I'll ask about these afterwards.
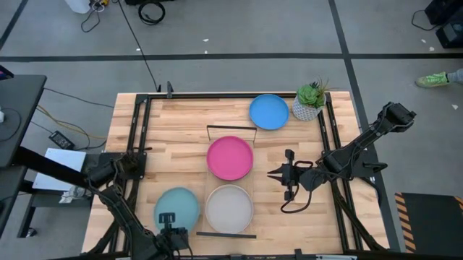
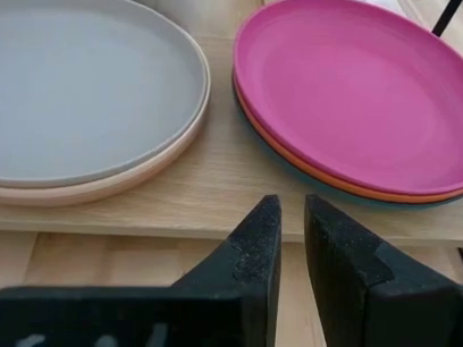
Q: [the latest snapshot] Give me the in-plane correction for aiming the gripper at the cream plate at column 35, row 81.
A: 16.4cm to the left; 0.9cm up
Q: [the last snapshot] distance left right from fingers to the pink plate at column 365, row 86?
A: 7.2cm to the right
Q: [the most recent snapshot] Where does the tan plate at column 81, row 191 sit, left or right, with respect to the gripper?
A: left
